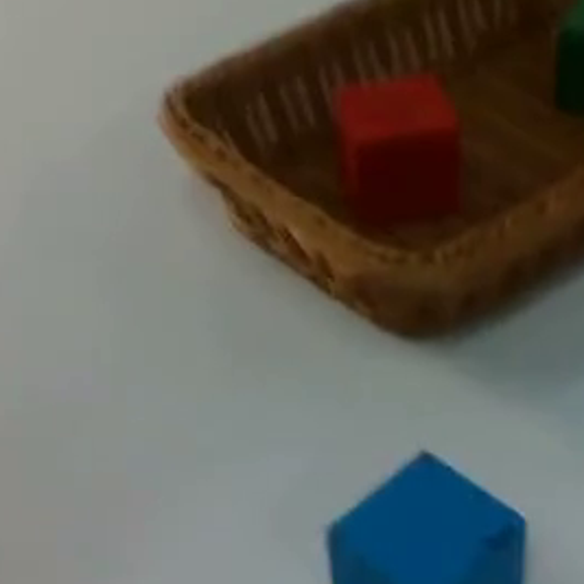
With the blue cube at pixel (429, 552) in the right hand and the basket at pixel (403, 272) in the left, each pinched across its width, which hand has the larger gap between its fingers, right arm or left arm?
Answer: Left arm
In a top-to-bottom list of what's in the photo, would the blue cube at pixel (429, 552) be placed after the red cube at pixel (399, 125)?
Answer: Yes
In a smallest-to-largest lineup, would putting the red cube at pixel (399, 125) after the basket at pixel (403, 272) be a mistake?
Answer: Yes
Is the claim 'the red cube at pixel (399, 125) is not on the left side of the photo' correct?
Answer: Yes
